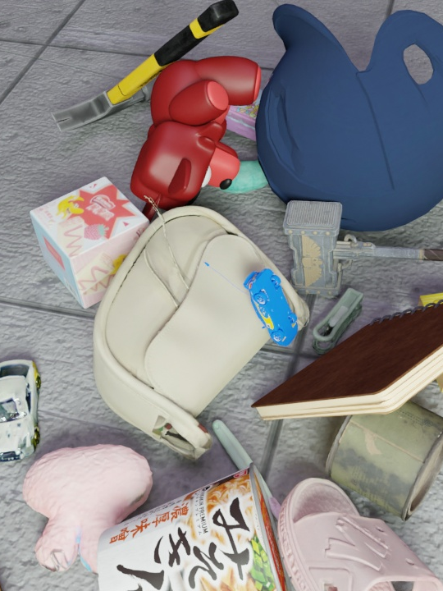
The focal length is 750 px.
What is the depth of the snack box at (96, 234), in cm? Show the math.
Edge pixels: (30, 211), (101, 300)
Actual size ≈ 12.2 cm
Size in the image = sqrt((101 - 30)^2 + (300 - 211)^2) = 114 px
Depth = focal length * actual size / size in the image = 750 * 12.2 / 114 = 80.3 cm
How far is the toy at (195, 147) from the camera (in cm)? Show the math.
Edge pixels: (213, 56), (177, 207)
Actual size ≈ 17.2 cm
Size in the image = sqrt((213 - 177)^2 + (207 - 56)^2) = 155 px
Depth = focal length * actual size / size in the image = 750 * 17.2 / 155 = 83.2 cm
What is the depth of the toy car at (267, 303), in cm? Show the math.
Edge pixels: (251, 271), (289, 344)
Actual size ≈ 7.6 cm
Size in the image = sqrt((289 - 251)^2 + (344 - 271)^2) = 82 px
Depth = focal length * actual size / size in the image = 750 * 7.6 / 82 = 69.5 cm
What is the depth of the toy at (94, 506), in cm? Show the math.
Edge pixels: (21, 489), (151, 489)
Actual size ≈ 10.7 cm
Size in the image = 151 - 21 = 130 px
Depth = focal length * actual size / size in the image = 750 * 10.7 / 130 = 61.7 cm
